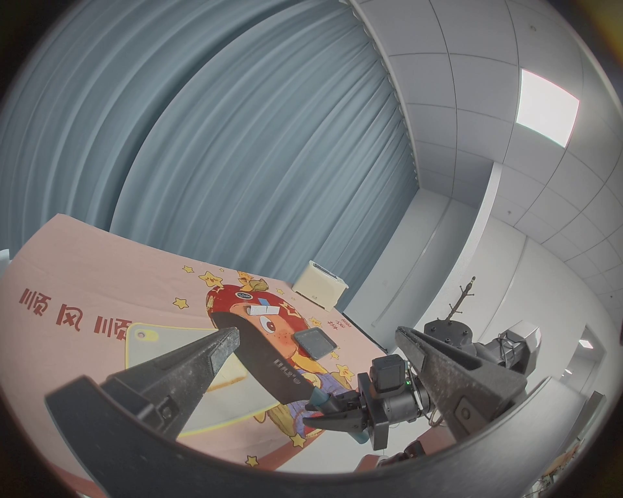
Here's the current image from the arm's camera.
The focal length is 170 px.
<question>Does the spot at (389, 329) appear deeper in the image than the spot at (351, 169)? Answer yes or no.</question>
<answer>Yes</answer>
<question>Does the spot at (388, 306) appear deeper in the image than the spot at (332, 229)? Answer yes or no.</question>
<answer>Yes</answer>
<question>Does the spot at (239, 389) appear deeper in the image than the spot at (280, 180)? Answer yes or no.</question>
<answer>No</answer>
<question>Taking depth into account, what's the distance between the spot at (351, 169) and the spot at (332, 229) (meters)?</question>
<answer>I get 0.64 m.</answer>
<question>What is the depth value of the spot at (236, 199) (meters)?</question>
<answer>Roughly 0.99 m.</answer>
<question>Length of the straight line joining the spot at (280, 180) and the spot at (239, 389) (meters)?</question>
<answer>1.15 m or so.</answer>
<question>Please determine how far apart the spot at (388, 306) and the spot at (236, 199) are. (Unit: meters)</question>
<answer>I get 2.78 m.</answer>
